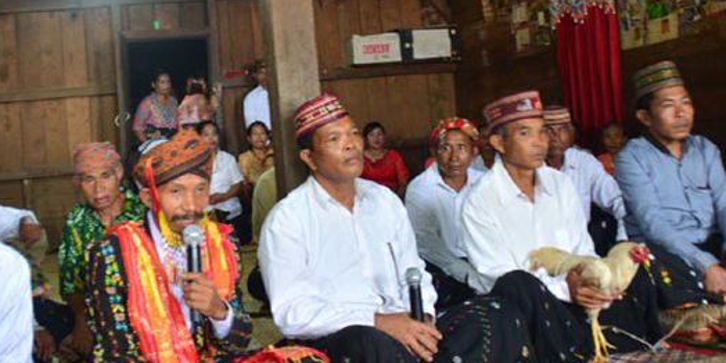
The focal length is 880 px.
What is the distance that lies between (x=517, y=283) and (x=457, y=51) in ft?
23.0

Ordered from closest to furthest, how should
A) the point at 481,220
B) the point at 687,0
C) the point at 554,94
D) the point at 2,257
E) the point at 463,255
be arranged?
the point at 2,257 → the point at 481,220 → the point at 463,255 → the point at 687,0 → the point at 554,94

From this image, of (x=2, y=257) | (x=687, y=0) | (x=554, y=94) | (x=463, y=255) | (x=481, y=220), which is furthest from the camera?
(x=554, y=94)

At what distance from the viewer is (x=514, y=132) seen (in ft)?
11.2

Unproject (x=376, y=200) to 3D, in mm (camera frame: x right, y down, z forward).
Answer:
(47, 68, 3156)

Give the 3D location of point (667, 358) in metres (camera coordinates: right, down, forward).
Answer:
(1.04, 0.61, 2.99)

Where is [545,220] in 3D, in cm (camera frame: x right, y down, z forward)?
(71, 15, 341)

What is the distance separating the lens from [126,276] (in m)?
2.52

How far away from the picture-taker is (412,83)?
9804 millimetres

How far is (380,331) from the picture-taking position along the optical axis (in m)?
2.67

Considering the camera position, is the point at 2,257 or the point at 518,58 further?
the point at 518,58

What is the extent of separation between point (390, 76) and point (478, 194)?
6.49 meters

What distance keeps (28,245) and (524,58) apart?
230 inches

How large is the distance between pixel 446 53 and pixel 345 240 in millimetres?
6983

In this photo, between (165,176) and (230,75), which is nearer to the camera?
(165,176)

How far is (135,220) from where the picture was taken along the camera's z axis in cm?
288

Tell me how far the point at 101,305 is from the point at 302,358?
0.61 m

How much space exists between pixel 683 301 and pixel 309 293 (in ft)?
4.98

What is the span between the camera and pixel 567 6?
7.72m

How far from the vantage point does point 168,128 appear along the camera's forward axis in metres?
8.82

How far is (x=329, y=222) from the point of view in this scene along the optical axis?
9.90 ft

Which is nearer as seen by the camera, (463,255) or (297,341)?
(297,341)

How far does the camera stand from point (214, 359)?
2697 mm
